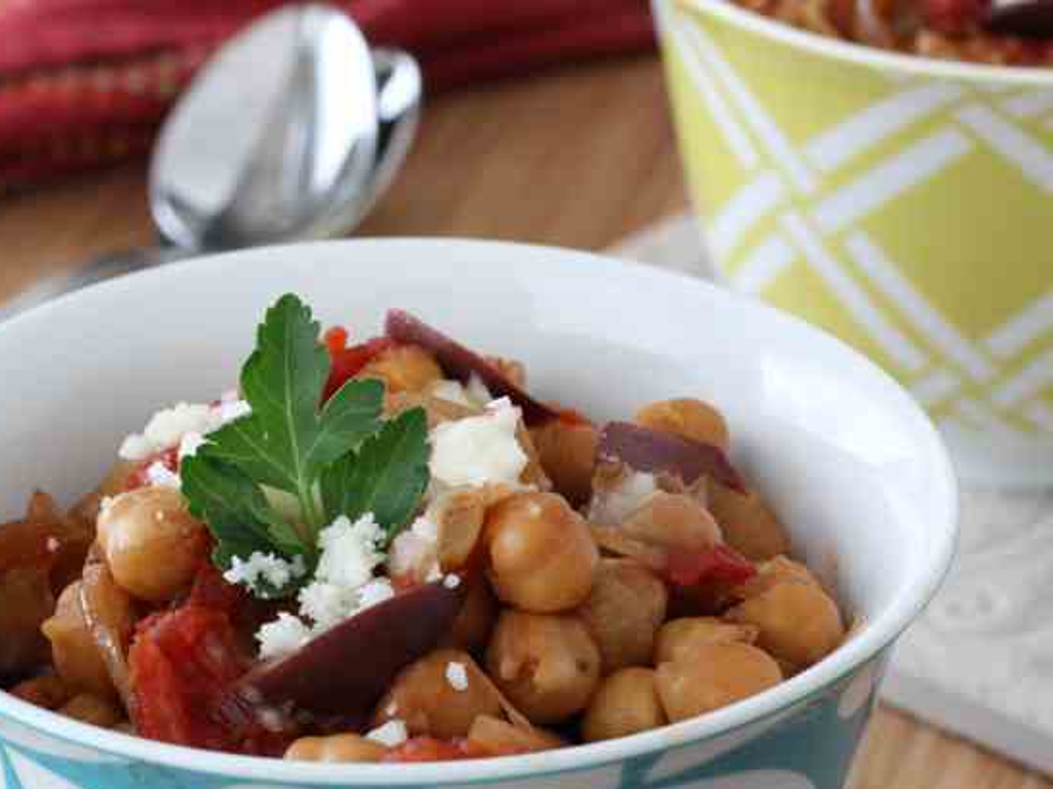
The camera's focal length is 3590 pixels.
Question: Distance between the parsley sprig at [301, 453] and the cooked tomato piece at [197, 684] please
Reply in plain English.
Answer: About 3 cm, straight-line.

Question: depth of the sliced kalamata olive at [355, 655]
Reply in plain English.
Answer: 37 cm.

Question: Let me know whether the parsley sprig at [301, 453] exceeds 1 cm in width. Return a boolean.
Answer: true

